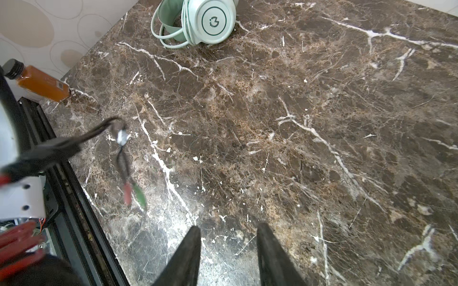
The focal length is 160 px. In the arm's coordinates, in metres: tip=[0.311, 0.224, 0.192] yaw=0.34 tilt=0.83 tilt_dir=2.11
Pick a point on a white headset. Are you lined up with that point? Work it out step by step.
White headset: at (207, 16)
Where the gripper would land if lowered vertically: (250, 212)
Gap right in the picture ≈ -0.062 m
Gap up in the picture ≈ 0.341 m
Picture right, in the arm's axes = (cos(yaw), sin(yaw)) = (cos(0.34), sin(0.34)) = (0.943, 0.333)
Picture up, in the arm's axes = (-sin(yaw), cos(yaw)) = (-0.333, 0.943)
Move = gap right × picture right + gap up × picture up = -0.062 × (0.943, 0.333) + 0.341 × (-0.333, 0.943) = (-0.172, 0.301) m
Goal = tip + move = (0.311, 0.224) + (-0.172, 0.301) = (0.139, 0.525) m
Length of the move = √((-0.172)² + 0.301²) = 0.347 m
Lined up (within 0.02 m)? 0.347 ≥ 0.02, so no
